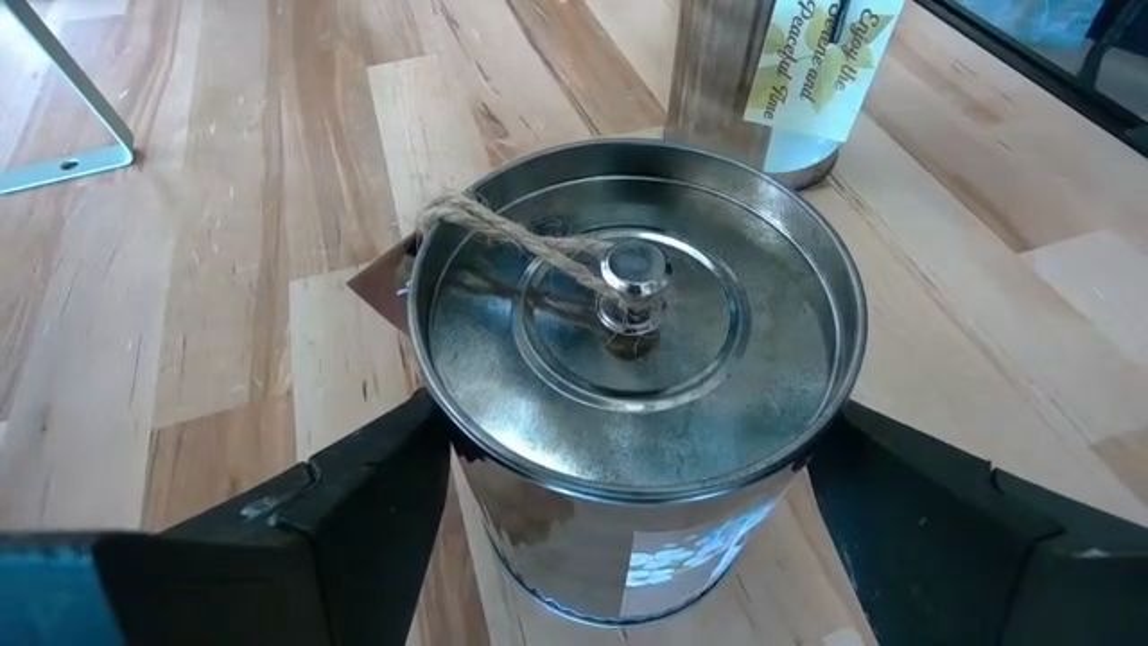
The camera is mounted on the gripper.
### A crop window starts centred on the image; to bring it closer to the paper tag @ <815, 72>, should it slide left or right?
Right.

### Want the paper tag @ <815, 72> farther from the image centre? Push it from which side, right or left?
Left.

